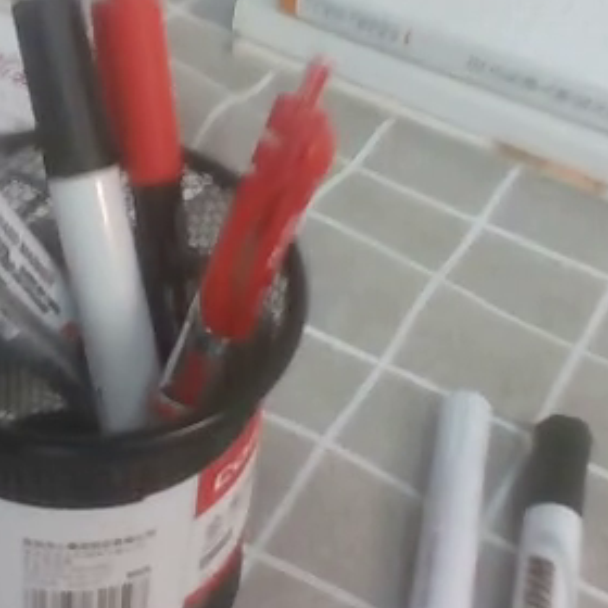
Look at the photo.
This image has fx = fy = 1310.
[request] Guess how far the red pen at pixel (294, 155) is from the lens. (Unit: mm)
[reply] 262 mm
